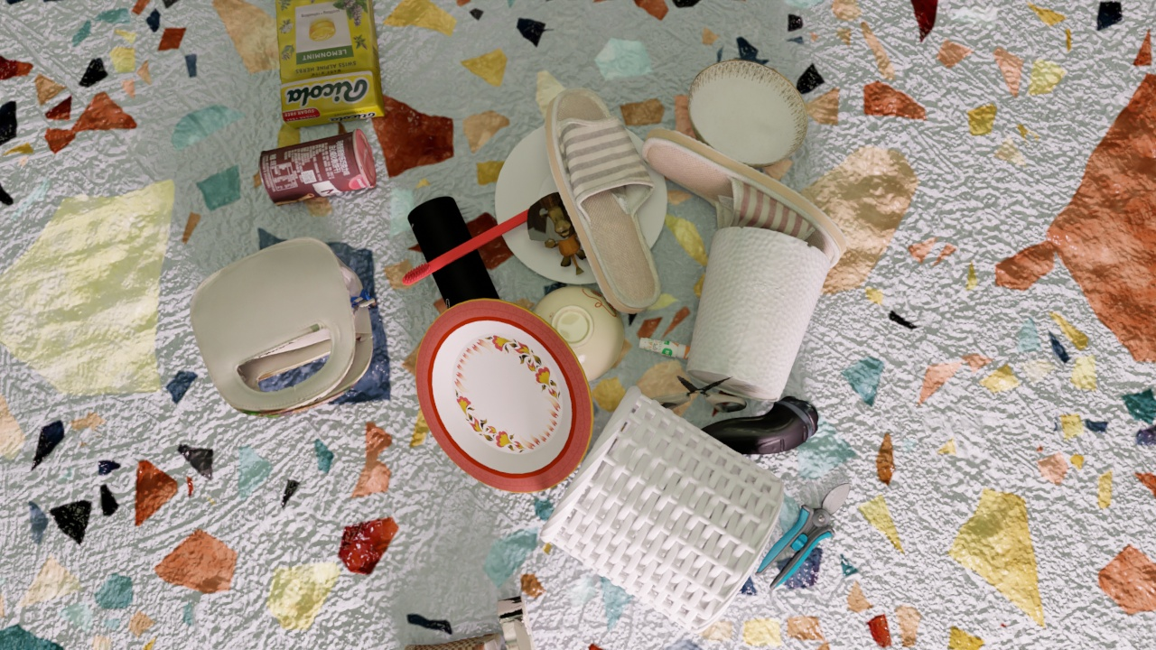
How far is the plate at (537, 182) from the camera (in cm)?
100.8
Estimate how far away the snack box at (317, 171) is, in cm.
100.1
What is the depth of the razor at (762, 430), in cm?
94.8
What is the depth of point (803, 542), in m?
0.93
